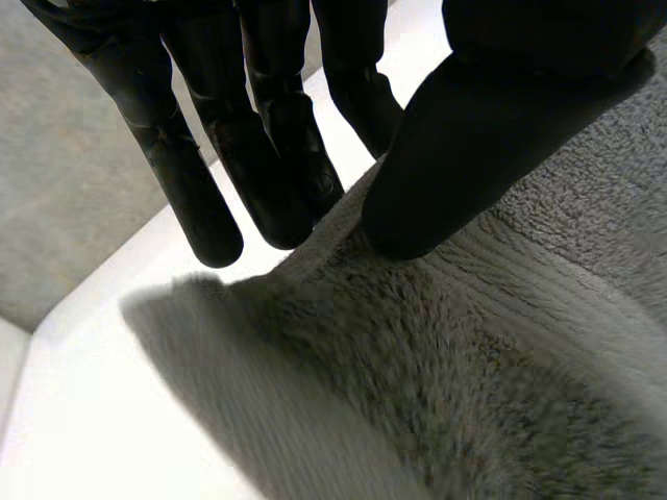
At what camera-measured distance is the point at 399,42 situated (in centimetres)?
56.5

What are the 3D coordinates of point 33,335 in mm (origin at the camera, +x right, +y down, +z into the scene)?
(-440, 121, 593)

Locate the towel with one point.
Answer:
(468, 396)

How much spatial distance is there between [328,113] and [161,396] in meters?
0.38

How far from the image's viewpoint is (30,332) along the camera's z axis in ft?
2.05

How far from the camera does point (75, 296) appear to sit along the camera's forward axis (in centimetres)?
60.7

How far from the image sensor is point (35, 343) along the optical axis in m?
0.57

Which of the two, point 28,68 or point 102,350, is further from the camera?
point 28,68

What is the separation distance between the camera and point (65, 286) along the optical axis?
0.63 meters

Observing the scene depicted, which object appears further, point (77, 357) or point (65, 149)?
point (65, 149)

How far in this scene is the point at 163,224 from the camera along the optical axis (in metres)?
0.60

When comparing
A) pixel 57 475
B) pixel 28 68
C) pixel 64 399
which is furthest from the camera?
pixel 28 68

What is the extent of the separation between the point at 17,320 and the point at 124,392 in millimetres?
393

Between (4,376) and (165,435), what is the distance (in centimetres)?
35.2

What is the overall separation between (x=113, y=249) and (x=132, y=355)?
313 mm

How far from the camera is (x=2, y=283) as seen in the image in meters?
0.59

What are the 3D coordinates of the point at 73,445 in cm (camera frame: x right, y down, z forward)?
(-22.2, 16.4, 34.5)

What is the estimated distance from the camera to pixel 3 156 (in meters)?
0.54
